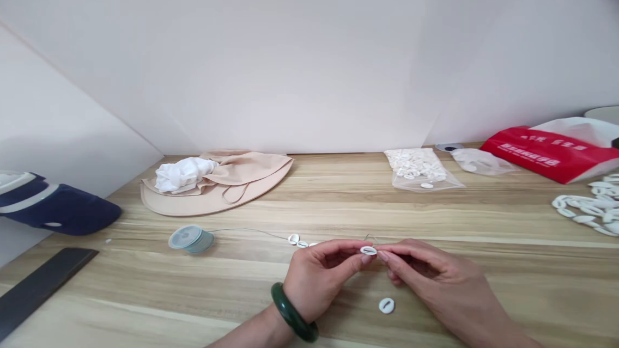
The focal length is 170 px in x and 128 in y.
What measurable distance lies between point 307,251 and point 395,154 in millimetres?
341

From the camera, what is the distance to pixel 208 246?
0.914ft

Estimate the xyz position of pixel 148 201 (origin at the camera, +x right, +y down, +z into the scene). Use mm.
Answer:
(-385, 88, 396)

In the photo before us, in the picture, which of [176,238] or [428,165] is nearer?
[176,238]

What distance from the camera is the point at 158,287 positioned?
235 millimetres

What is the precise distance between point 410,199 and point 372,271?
175 millimetres

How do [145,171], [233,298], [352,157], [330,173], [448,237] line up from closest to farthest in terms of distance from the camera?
[233,298], [448,237], [330,173], [352,157], [145,171]

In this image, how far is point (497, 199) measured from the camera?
11.74 inches

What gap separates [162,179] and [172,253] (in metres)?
0.244

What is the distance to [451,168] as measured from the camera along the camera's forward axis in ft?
1.224

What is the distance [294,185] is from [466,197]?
0.322 metres

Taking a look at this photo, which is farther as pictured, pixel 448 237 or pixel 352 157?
pixel 352 157

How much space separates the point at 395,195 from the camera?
1.085 ft

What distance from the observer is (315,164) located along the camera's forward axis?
0.436 m

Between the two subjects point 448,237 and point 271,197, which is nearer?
point 448,237

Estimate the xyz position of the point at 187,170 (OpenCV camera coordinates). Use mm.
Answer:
(-288, -10, 395)

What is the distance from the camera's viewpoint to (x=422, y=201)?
312 mm

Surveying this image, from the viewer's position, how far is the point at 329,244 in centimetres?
20.3

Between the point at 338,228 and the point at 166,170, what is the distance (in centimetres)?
41.6

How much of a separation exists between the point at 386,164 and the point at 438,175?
0.104m

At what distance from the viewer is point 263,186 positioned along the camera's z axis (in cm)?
38.9

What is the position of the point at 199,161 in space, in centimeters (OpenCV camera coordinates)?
(-28.4, -4.3, 43.5)

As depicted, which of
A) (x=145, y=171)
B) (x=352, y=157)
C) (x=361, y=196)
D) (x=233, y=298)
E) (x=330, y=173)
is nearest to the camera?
(x=233, y=298)
